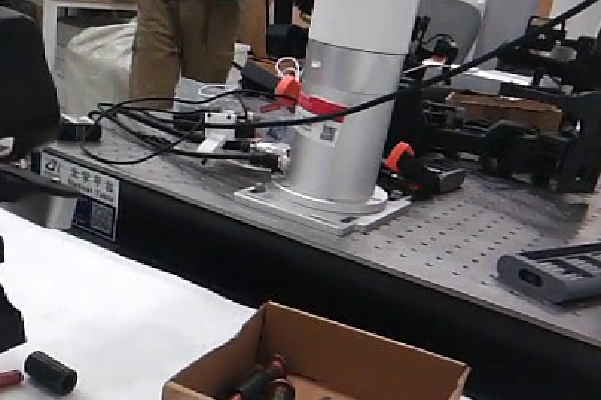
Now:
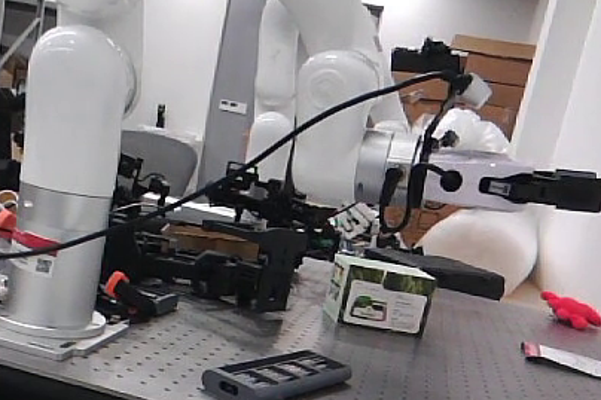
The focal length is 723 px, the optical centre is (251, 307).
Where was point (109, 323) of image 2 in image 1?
[390, 199]
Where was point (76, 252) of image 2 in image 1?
[363, 118]
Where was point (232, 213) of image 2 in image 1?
[527, 80]
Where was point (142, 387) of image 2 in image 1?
[427, 269]
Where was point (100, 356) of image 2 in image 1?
[381, 233]
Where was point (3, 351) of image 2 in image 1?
[284, 223]
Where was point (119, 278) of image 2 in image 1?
[404, 150]
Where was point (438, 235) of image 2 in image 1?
out of view
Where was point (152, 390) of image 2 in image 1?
[439, 273]
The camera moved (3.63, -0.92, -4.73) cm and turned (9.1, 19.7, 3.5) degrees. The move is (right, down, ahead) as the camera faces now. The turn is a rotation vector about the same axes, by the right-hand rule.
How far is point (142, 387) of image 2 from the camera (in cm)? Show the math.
Same point in image 1: (427, 269)
Lens distortion: small
Corrected for the turn = (427, 269) rotated by (-9.1, -19.7, -3.5) degrees = (176, 382)
Shift in x = 176 - 142 = 34 px
Pixels from centre = 176 - 251 = -75 px
Depth = (focal length × move right - pixels from centre × move ahead) / shift = (723 × 3.63 - (-75) × (-4.73)) / 34 = (2624.49 - 354.75) / 34 = 2269.74 / 34 = 66.8 cm
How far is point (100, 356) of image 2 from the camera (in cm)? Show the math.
Same point in image 1: (381, 233)
Lens distortion: small
Corrected for the turn = (381, 233) rotated by (-9.1, -19.7, -3.5) degrees = (128, 349)
Shift in x = 128 - 100 = 28 px
Pixels from centre = 128 - 251 = -123 px
Depth = (focal length × move right - pixels from centre × move ahead) / shift = (723 × 3.63 - (-123) × (-4.73)) / 28 = (2624.49 - 581.79) / 28 = 2042.7 / 28 = 73.0 cm
